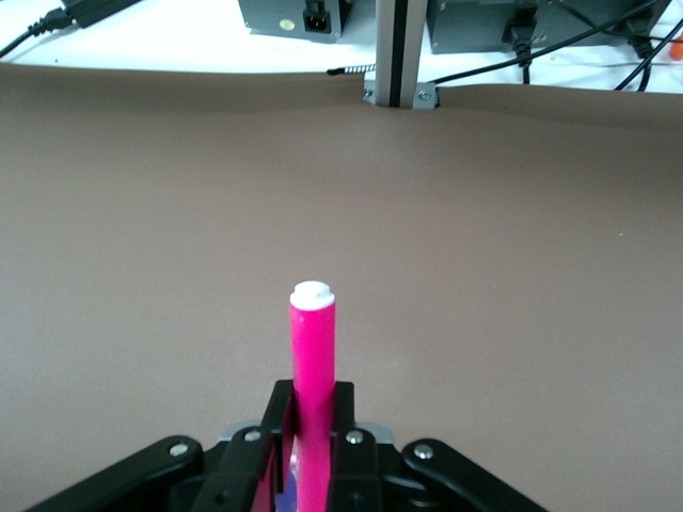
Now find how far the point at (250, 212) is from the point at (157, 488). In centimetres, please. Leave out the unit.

30.1

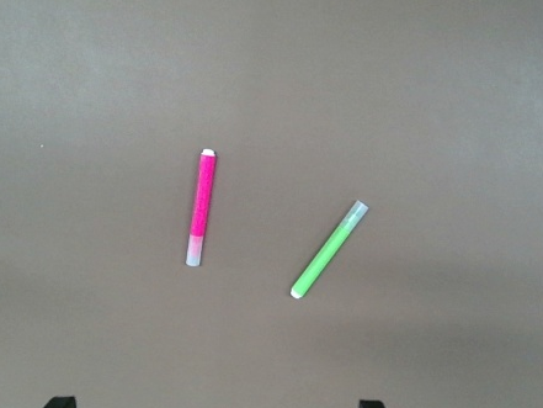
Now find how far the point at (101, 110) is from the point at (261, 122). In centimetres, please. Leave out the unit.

17.8

